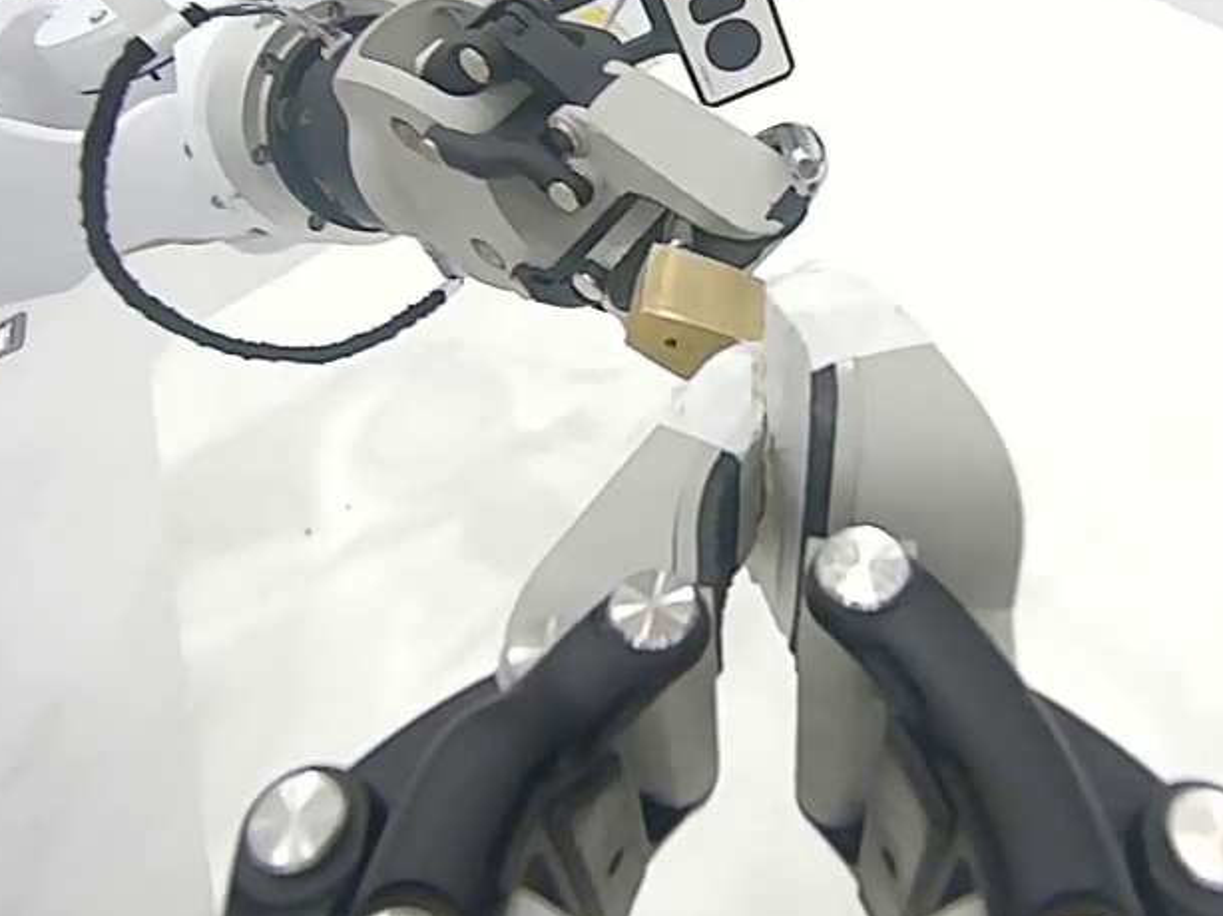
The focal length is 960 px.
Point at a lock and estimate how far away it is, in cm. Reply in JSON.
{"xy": [690, 311], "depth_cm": 18.4}
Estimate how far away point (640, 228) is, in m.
0.23
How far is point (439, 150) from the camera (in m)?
0.22
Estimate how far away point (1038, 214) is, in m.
0.45
